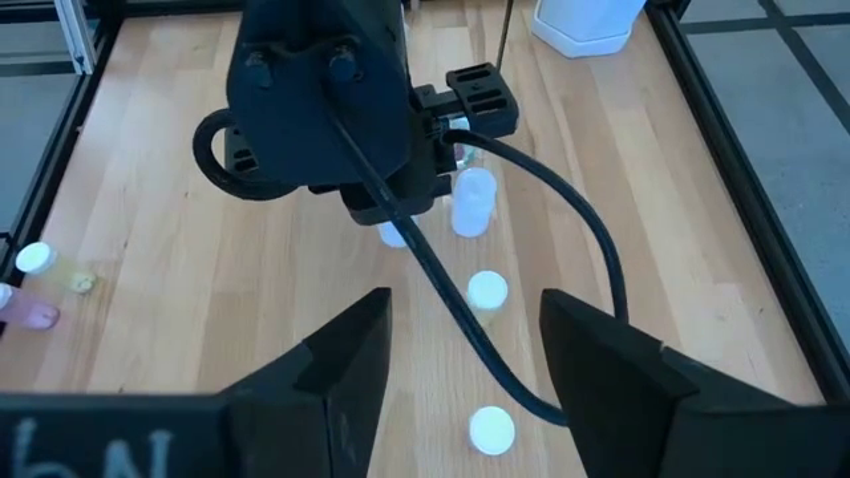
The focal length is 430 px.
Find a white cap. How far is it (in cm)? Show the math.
Position in the image: (492, 424)
Edges: (470, 430), (514, 430)
Apparent size = 514 - 470 = 44 px
Physical size ~ 2.5 cm
Depth = focal length * physical size / apparent size = 430 * 2.5 / 44 = 24.4 cm
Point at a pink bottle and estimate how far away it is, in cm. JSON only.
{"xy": [28, 312], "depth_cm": 36.9}
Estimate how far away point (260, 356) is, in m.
0.377
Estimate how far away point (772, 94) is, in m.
1.598
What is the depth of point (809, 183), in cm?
141.5
